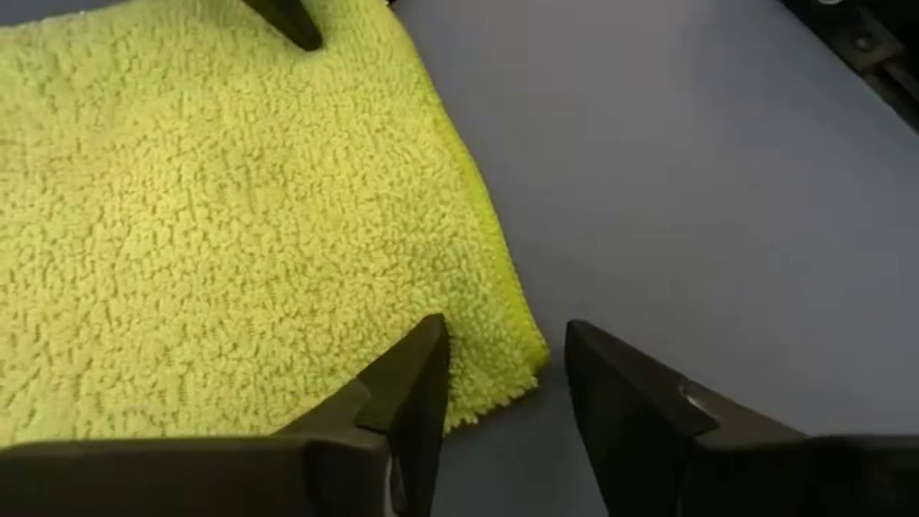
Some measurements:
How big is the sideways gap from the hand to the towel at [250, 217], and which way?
left: 6.1 cm
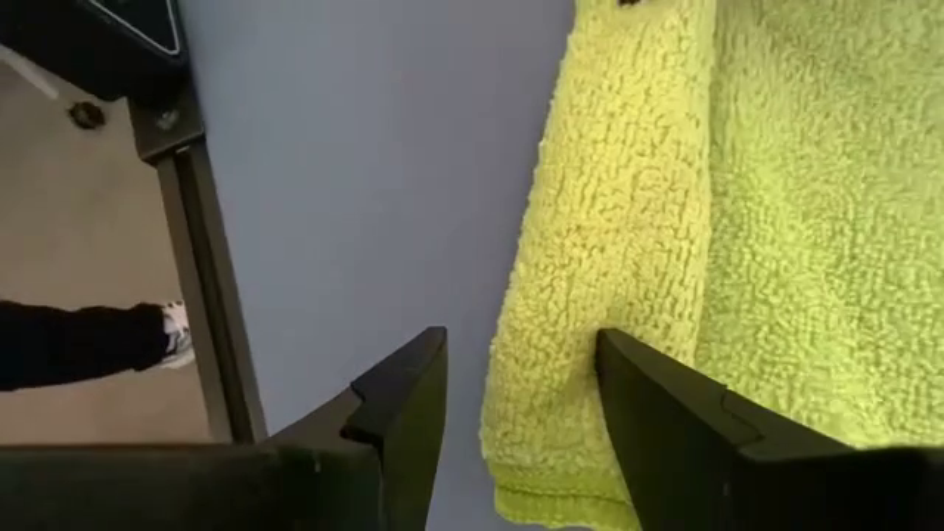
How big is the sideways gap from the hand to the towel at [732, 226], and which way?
right: 5.7 cm
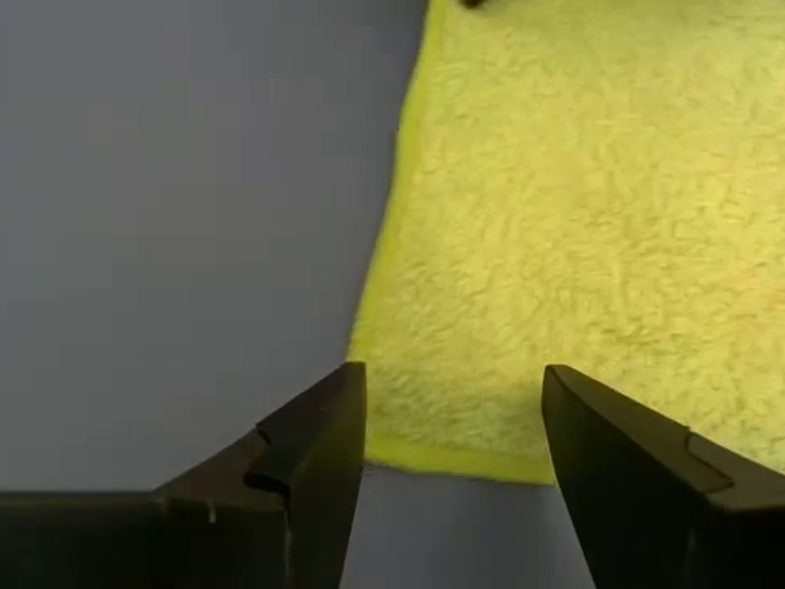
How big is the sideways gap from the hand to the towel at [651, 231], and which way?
right: 5.3 cm
